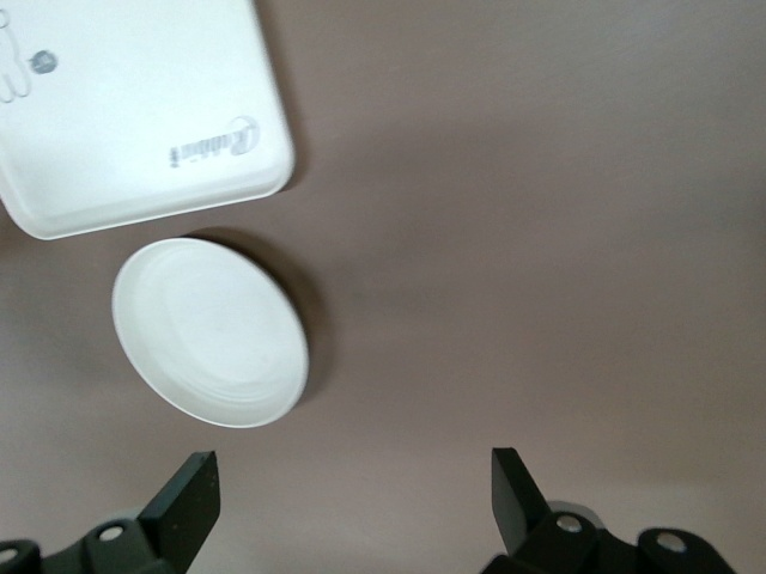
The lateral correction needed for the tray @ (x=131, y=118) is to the left.
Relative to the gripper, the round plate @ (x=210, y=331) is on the left.
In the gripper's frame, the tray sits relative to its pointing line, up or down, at 17 cm up.
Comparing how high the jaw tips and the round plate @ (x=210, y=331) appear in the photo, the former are lower.
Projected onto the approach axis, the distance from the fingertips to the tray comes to 24 cm.
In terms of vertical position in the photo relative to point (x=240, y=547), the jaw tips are further up.
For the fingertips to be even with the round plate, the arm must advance 29 cm.
